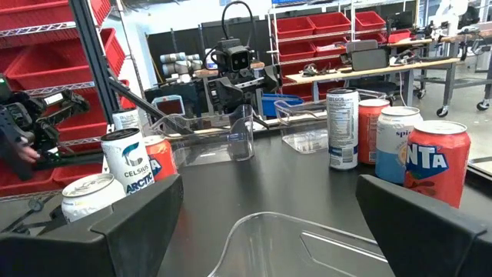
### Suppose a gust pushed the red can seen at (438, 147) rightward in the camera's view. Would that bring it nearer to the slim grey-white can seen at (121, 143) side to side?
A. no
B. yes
A. no

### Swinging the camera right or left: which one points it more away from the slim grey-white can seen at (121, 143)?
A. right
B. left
A. right

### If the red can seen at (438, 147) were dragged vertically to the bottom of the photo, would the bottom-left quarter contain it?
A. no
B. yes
A. no

